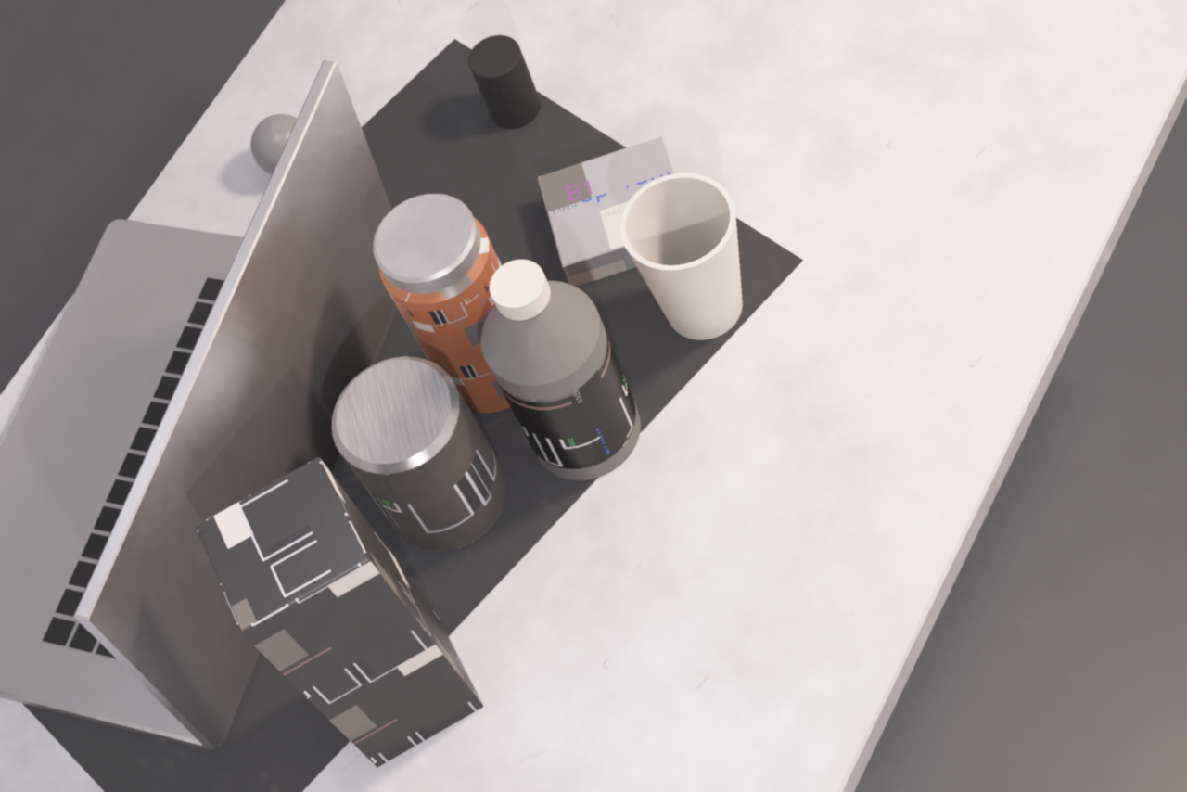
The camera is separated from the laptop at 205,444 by 94.6 cm.
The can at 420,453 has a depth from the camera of 99.3 cm.
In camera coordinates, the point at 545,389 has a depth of 99.5 cm.
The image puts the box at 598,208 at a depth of 115.3 cm.
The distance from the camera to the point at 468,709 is 102.4 cm.
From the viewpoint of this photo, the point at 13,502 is 115.7 cm away.
